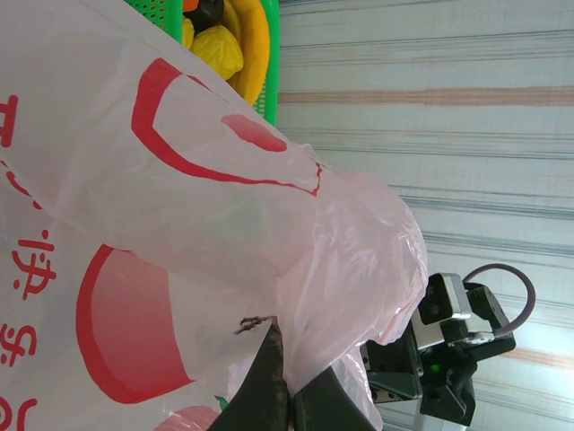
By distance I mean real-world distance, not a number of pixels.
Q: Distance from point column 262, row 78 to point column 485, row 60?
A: Approximately 19.5 inches.
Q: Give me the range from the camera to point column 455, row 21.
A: Approximately 27.9 inches.
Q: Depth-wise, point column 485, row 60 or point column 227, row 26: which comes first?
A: Point column 227, row 26.
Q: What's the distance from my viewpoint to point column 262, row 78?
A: Approximately 19.5 inches.
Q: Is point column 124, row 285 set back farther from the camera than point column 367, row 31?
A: Nope.
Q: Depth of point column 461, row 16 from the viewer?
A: Approximately 27.7 inches.
